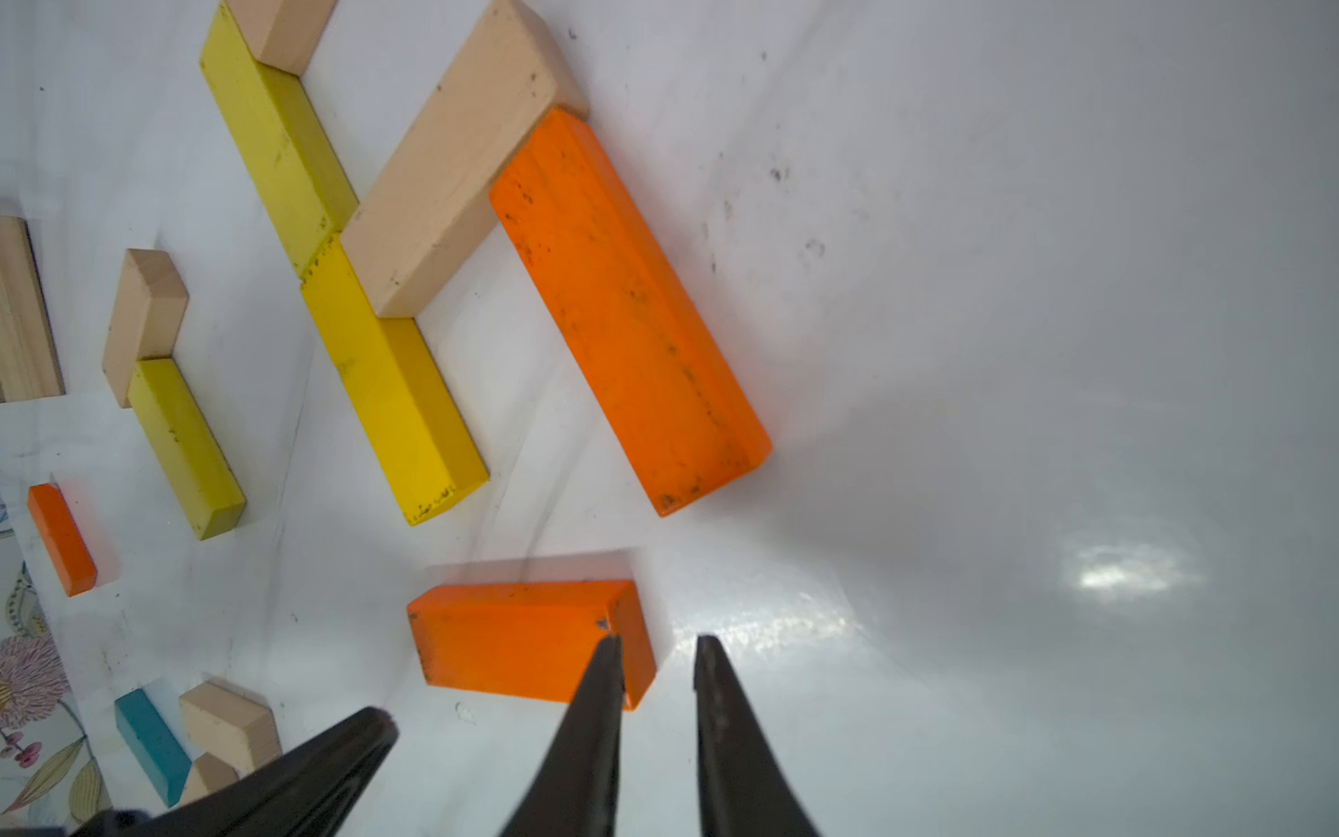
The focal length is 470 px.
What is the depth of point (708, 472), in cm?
10.3
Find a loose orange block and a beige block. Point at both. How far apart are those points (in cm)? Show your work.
Loose orange block: pixel (522, 642), depth: about 13.6 cm
Beige block: pixel (448, 173), depth: about 12.4 cm
Offset in the image plane: about 12.3 cm
Depth offset = 13.6 - 12.4 = 1.2 cm
Total distance = sqrt(offset in the image plane^2 + depth offset^2) = sqrt(12.3^2 + 1.2^2) = 12.4 cm
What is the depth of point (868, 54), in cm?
8.9
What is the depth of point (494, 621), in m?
0.140
